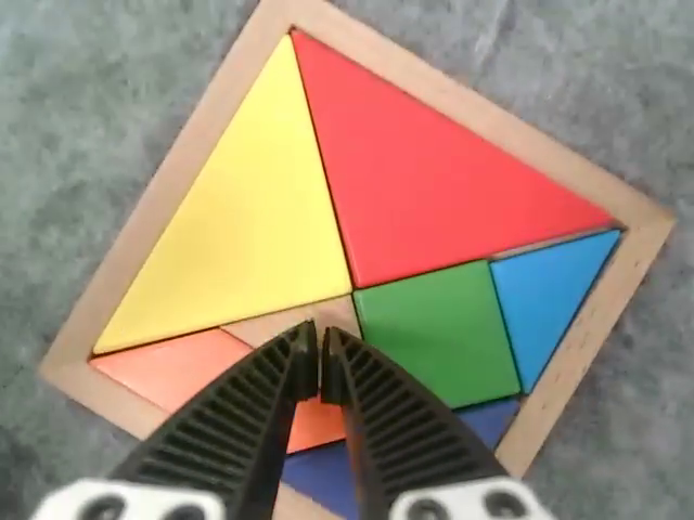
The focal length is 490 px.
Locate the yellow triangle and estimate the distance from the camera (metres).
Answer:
(244,218), 0.127 metres

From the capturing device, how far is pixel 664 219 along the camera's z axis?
127 millimetres

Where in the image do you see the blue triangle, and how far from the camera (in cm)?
(549, 297), 12.6 cm

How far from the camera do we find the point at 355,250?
0.415ft

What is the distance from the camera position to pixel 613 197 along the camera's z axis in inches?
5.01

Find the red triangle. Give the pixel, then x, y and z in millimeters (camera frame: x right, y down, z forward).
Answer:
(422, 184), at (17, -20, 127)

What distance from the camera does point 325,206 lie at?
0.13 metres

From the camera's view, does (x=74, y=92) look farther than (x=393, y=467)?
Yes

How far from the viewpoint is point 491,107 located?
0.13 meters

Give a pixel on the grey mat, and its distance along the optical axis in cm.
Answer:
[65, 87], 13.7 cm

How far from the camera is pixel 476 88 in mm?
136

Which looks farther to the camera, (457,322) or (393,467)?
(457,322)

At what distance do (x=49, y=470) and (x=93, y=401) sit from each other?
0.03 m

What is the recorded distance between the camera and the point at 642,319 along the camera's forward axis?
0.14 m

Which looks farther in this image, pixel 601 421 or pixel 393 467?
pixel 601 421

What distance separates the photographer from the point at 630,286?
5.01 inches

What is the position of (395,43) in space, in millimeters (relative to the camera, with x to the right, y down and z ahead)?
(10, -56, 128)

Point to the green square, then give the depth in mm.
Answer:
[439,330], 125 mm

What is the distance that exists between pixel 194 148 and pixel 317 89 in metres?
0.04

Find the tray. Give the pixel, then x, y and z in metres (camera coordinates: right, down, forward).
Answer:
(176, 184), at (-0.047, -0.020, 0.128)

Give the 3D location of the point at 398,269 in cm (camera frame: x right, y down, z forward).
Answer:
(1.1, 0.2, 12.6)

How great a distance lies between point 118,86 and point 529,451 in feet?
0.48
